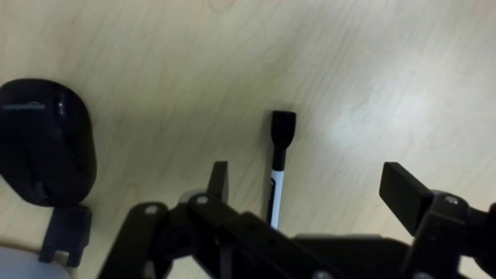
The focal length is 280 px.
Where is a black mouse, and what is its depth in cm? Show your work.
Pixel: (47, 145)
Edge pixels: (48, 80), (48, 205)
Apparent span = 205 - 80 = 125 px
Actual span ≈ 8.9 cm
Depth = focal length · actual span / apparent span = 280 · 8.9 / 125 = 19.9 cm
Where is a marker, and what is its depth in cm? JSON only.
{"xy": [283, 127], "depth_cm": 22.0}
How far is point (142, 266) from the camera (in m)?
0.081
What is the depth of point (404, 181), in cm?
13.5
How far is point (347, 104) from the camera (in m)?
0.228
